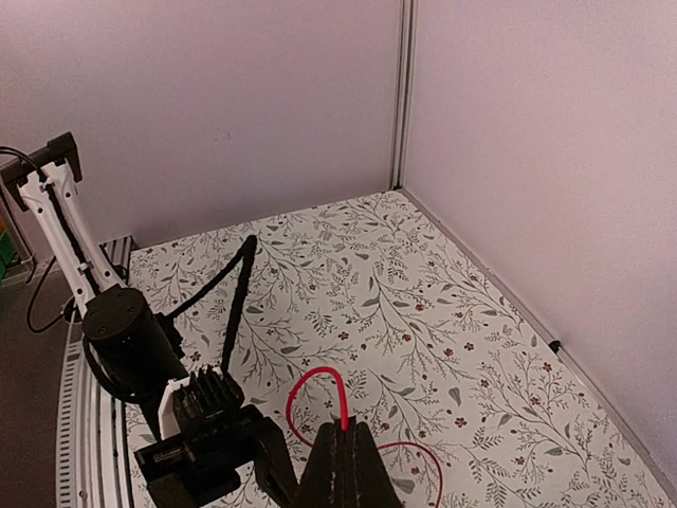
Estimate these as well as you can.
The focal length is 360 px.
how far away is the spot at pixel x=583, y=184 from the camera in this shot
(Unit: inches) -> 18.2 in.
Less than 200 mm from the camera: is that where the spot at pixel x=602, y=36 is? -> Nope.
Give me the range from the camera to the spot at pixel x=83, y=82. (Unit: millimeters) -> 556 mm.
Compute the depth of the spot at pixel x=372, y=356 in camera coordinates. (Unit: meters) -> 0.555 m.
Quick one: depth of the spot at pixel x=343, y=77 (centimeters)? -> 78.2 cm.
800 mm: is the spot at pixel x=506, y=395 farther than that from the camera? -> Nope.
